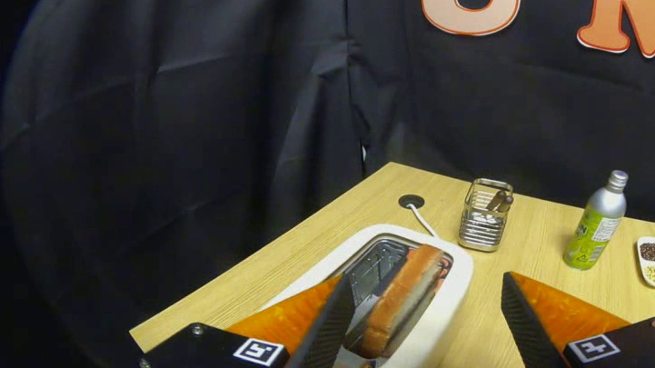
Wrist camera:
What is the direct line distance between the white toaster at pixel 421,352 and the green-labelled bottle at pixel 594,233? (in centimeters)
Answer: 34.0 cm
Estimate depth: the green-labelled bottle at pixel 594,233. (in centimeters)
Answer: 28.8 cm
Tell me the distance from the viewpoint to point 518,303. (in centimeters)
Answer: 10.0 cm
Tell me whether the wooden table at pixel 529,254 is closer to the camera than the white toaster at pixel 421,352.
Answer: no
